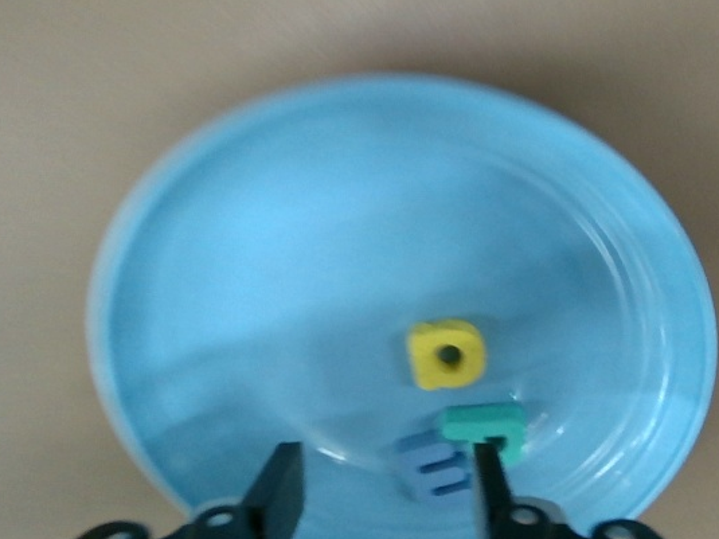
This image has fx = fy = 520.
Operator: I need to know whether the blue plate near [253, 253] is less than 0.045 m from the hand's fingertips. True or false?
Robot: false
